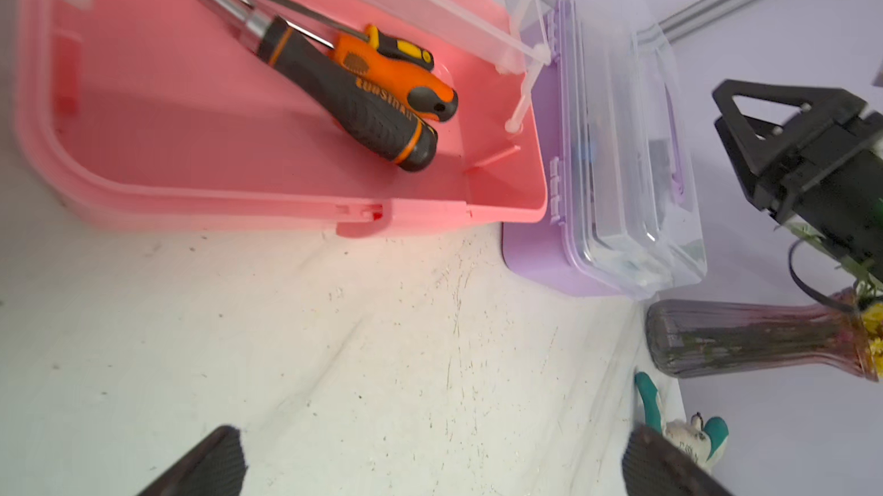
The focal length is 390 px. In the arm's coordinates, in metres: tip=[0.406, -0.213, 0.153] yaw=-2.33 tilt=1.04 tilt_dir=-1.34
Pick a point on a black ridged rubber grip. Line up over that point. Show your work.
Black ridged rubber grip: at (373, 116)
Spot straight below the gripper: (254, 412)
Gap right in the picture: about 0.035 m
Gap up in the picture: about 0.158 m
Picture right, in the arm's axes = (cos(yaw), sin(yaw)) = (cos(-2.33), sin(-2.33)) = (-0.688, -0.725)
Picture up, in the arm's axes = (-sin(yaw), cos(yaw)) = (0.725, -0.688)
Move = gap right * picture right + gap up * picture up = 0.035 * (-0.688, -0.725) + 0.158 * (0.725, -0.688) = (0.090, -0.134) m
Target = tip + move = (0.406, -0.213) + (0.090, -0.134) = (0.496, -0.347) m
Length of the move = sqrt(0.090^2 + (-0.134)^2) = 0.161 m
Lined up to begin with (within 0.02 m)? 0.161 >= 0.02, so no
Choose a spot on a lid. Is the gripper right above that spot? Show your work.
Lid: at (632, 230)
Spot straight below the gripper: (254, 412)
Gap right in the picture: about 0.212 m
Gap up in the picture: about 0.109 m
Picture right, in the arm's axes = (cos(yaw), sin(yaw)) = (cos(-2.33), sin(-2.33)) = (-0.688, -0.725)
Picture up, in the arm's axes = (-sin(yaw), cos(yaw)) = (0.725, -0.688)
Move = gap right * picture right + gap up * picture up = 0.212 * (-0.688, -0.725) + 0.109 * (0.725, -0.688) = (-0.067, -0.229) m
Target = tip + move = (0.406, -0.213) + (-0.067, -0.229) = (0.339, -0.442) m
Length of the move = sqrt((-0.067)^2 + (-0.229)^2) = 0.239 m
Lined up (within 0.02 m)? 0.239 >= 0.02, so no
